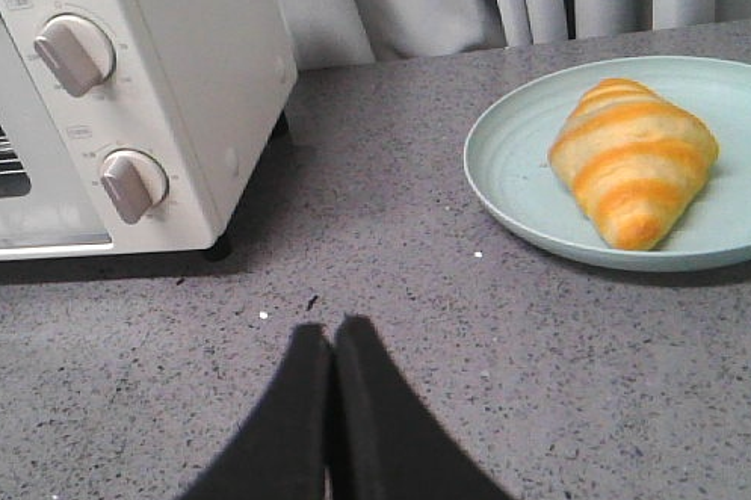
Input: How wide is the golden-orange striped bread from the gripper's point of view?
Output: I'd say 7.8 cm.
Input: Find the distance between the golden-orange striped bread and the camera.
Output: Maybe 37.7 cm.
